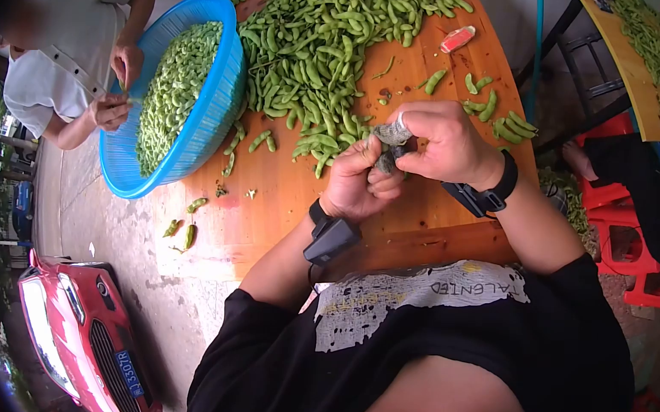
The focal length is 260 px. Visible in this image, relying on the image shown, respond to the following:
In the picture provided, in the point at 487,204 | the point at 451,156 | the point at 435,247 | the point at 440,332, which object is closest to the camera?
the point at 440,332

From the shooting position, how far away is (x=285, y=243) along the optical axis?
1.169 ft

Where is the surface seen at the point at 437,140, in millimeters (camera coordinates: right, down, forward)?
(97, -60, 220)

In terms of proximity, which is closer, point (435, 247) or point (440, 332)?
point (440, 332)

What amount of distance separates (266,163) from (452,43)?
0.388 meters

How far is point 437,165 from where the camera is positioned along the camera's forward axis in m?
0.237

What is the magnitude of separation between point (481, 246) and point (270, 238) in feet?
1.103

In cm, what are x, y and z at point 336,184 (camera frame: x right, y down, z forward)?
(0.7, -2.4, 29.5)

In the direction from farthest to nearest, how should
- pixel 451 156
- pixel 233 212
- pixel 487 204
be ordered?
pixel 233 212, pixel 487 204, pixel 451 156

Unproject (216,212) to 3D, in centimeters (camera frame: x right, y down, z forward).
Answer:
(-21.9, 1.4, 47.1)

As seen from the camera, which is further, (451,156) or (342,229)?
(342,229)

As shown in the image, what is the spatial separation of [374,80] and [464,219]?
10.51 inches

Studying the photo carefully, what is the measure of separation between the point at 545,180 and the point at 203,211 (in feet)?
3.649

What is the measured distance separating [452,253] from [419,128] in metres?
0.216

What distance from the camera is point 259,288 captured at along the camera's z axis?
13.26 inches

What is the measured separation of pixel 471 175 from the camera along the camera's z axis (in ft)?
0.759

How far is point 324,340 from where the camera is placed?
230 millimetres

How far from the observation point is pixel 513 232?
267mm

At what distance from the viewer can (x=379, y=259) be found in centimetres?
37.5

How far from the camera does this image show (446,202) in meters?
0.356

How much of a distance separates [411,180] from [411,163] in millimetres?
130

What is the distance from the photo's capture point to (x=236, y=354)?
234 mm
